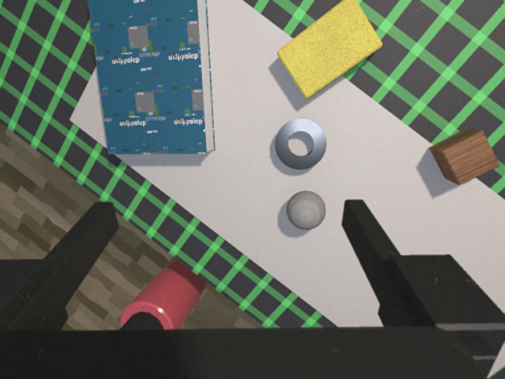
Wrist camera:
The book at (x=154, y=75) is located 290 millimeters from the end effector's fingertips.
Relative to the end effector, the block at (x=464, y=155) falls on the right.
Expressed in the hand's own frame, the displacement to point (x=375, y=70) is 155 millimeters to the right, 39 millimeters up and 257 millimeters forward.
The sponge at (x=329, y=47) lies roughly 268 millimeters from the fingertips.
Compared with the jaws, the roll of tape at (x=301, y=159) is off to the right.
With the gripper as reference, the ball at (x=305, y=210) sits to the right.
